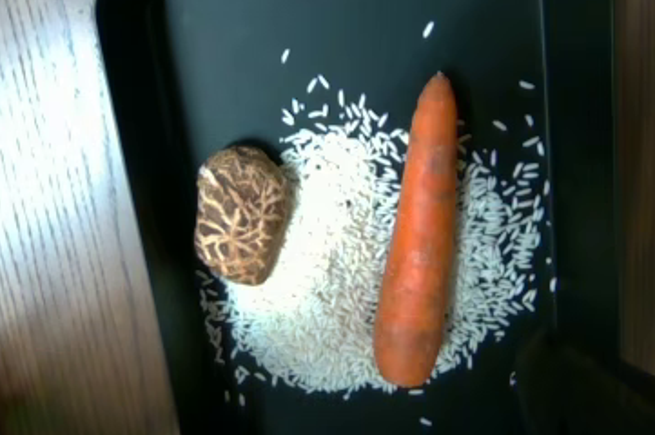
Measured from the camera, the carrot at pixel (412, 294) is 249 mm away.
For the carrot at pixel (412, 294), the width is 25 mm.
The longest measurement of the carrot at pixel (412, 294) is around 133 mm.
